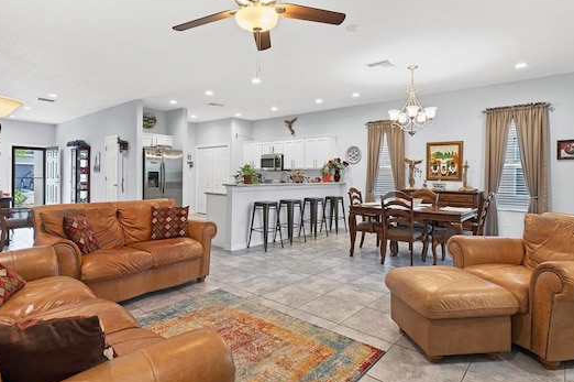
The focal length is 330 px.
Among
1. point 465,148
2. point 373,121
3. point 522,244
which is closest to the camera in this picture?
point 522,244

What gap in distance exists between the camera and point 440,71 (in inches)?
201

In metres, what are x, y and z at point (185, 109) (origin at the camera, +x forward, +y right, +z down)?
(8.26, -2.51, -2.00)

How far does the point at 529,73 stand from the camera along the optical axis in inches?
204

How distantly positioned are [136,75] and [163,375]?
18.1 feet

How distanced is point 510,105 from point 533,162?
3.49ft

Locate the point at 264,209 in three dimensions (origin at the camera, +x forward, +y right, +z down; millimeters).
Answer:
(5376, -362, 302)

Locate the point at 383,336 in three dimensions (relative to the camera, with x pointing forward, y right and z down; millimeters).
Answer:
(2518, 729, 1101)

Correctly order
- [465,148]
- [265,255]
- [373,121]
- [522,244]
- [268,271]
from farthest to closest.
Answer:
[373,121]
[465,148]
[265,255]
[268,271]
[522,244]

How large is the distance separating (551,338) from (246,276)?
288 centimetres

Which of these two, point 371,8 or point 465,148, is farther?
point 465,148

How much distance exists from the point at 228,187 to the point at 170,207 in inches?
61.0

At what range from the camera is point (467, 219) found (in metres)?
4.41

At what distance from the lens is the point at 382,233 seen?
178 inches

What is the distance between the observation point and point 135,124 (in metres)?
7.19

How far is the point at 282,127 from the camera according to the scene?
924 centimetres

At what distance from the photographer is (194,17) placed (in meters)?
3.52

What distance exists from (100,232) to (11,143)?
8721mm

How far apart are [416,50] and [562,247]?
115 inches

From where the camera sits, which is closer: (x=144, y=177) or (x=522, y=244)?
(x=522, y=244)

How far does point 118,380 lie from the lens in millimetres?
958

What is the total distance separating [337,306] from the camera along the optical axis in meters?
3.09

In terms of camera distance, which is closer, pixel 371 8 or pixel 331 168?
pixel 371 8
